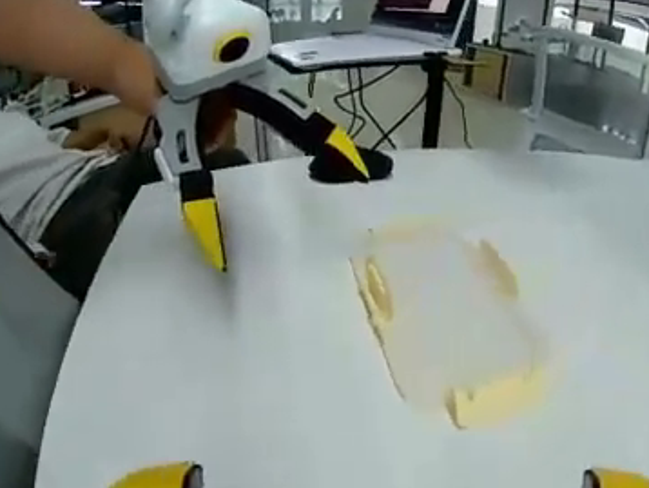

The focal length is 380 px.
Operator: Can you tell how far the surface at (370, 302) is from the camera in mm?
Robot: I'd say 273mm.
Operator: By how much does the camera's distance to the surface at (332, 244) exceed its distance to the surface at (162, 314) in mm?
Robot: Approximately 66mm.
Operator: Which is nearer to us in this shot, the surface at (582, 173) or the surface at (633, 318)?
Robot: The surface at (633, 318) is closer to the camera.
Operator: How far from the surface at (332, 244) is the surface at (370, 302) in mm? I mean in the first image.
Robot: They're about 89mm apart.
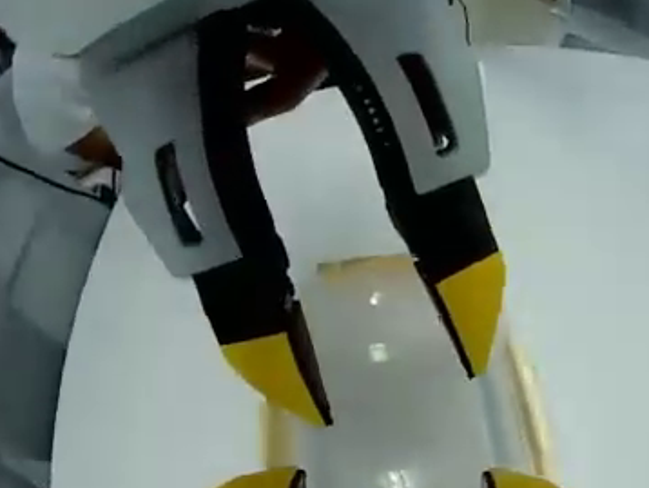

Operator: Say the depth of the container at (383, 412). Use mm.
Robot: The container at (383, 412) sits about 207mm away.
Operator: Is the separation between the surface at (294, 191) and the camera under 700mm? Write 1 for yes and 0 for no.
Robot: 1
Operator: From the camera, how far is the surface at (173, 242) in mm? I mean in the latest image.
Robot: The surface at (173, 242) sits about 97mm away.
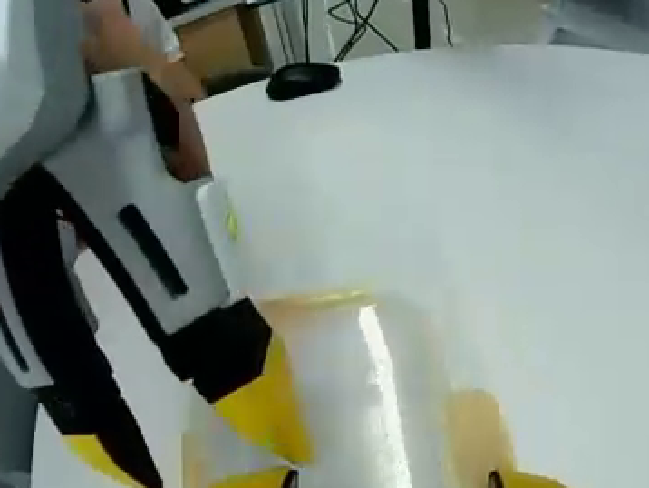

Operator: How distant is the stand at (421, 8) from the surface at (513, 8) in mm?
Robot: That's roughly 3037mm.
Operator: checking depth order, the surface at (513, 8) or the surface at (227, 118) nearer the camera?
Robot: It looks like the surface at (227, 118) is nearer.
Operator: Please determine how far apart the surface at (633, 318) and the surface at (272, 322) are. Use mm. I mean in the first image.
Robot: Looks like 298mm.
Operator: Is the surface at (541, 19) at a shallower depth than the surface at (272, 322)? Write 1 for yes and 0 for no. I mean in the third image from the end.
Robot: 0
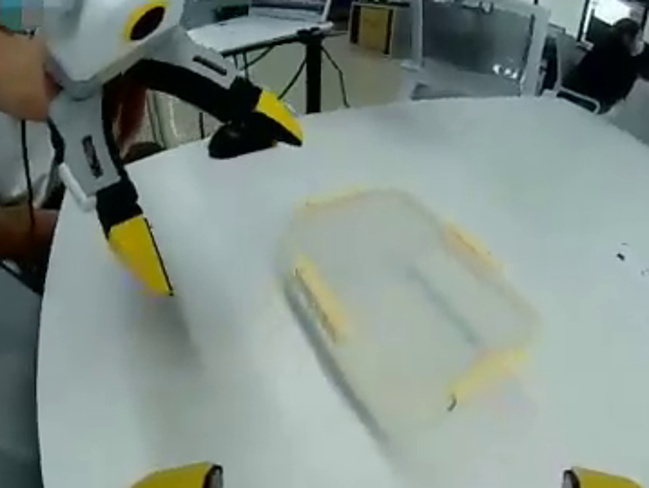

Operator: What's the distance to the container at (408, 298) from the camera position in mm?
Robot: About 304mm.
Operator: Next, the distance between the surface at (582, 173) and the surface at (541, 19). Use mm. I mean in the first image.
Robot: Just about 5611mm.
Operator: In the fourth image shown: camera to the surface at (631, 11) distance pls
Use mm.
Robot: 2757mm from the camera.
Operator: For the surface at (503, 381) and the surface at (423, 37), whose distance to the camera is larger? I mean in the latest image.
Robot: The surface at (423, 37), it's more distant.
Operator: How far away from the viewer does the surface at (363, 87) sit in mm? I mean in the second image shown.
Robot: The depth is 87mm.
